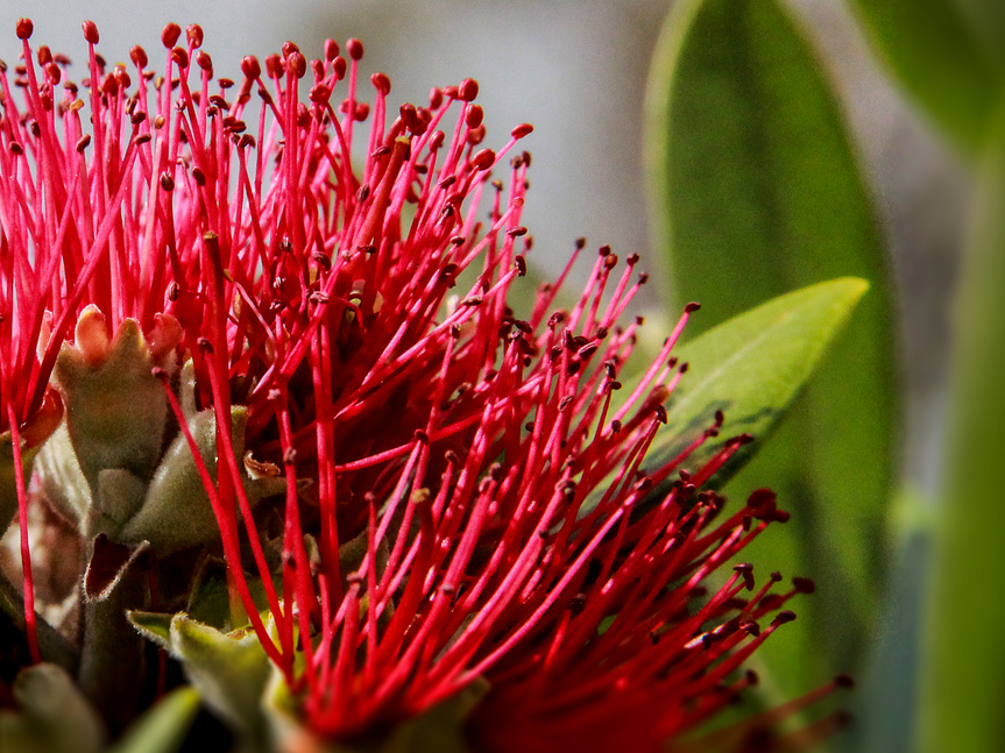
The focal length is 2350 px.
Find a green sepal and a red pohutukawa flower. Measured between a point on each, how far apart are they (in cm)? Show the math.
Green sepal: at (113, 405), depth ≈ 13.7 cm
Red pohutukawa flower: at (268, 464), depth ≈ 13.8 cm
Difference across the image ≈ 1.0 cm
Depth difference = 13.8 - 13.7 = 0.1 cm
Total distance = sqrt(difference across the image^2 + depth difference^2) = sqrt(1.0^2 + 0.1^2) = 1.0 cm
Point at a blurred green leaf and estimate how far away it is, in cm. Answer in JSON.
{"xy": [771, 243], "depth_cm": 16.1}
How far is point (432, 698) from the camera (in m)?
0.13
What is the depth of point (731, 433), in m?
0.14
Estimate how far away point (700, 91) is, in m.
0.16
